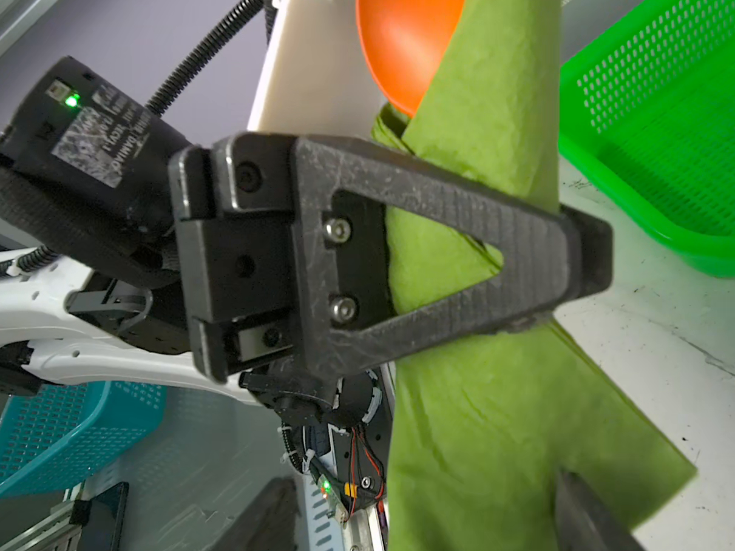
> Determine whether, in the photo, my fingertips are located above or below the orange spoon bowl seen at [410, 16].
Below
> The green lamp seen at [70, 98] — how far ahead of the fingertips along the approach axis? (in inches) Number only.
3.6
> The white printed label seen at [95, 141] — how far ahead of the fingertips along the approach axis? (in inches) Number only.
3.5
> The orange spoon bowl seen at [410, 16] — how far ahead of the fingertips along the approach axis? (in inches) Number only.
2.0
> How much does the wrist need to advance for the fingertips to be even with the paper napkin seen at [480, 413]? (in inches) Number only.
0.2
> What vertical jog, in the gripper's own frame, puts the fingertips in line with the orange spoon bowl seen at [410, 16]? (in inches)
up 3.6
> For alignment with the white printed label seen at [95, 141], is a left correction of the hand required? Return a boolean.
True
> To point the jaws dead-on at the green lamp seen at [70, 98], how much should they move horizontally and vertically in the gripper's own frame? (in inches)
left 4.7 / up 2.8
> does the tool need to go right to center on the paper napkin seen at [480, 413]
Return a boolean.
True
